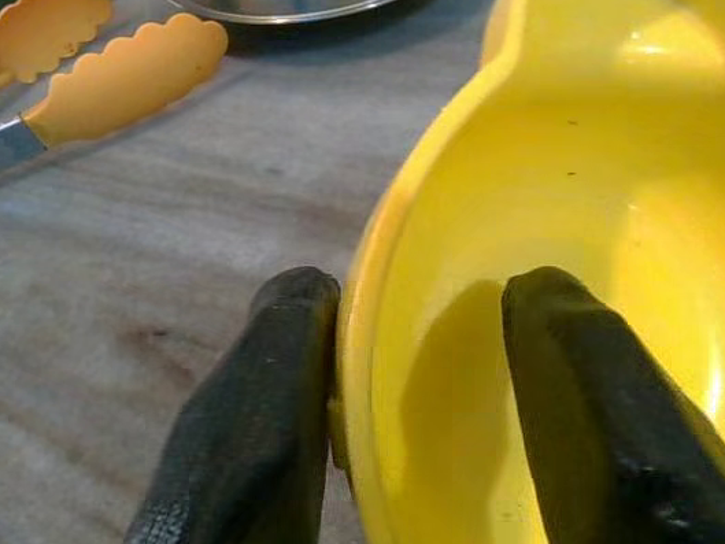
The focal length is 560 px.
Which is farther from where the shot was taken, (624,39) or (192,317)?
(192,317)

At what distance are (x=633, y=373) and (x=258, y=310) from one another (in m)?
0.049

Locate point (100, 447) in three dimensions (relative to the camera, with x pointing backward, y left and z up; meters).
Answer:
(-0.153, 0.071, -0.048)

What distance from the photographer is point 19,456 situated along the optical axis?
0.156 metres

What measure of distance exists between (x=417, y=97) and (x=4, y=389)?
17.8 cm

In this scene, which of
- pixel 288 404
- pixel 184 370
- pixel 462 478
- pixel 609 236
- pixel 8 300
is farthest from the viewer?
pixel 8 300

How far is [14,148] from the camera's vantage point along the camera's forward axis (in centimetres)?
22.5

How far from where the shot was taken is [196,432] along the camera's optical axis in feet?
0.201

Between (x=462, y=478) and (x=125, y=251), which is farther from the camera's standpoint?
(x=125, y=251)

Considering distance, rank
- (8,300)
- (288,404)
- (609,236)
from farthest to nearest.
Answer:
1. (8,300)
2. (609,236)
3. (288,404)

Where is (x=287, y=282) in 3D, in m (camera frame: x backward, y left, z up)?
(-0.087, 0.012, -0.002)

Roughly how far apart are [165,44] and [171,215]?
0.253 feet

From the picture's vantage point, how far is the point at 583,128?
0.409ft

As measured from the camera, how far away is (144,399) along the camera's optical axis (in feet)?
0.526

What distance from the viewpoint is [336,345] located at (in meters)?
0.077

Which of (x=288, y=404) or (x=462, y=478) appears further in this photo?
(x=462, y=478)

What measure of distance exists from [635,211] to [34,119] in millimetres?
217

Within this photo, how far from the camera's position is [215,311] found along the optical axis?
0.176 m

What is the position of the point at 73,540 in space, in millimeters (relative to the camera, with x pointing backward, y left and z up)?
(-140, 71, -66)

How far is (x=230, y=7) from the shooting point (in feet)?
0.806

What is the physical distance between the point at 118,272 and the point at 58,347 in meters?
0.031

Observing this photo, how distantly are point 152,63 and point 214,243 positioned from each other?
0.089 metres

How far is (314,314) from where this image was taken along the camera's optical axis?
0.077 meters
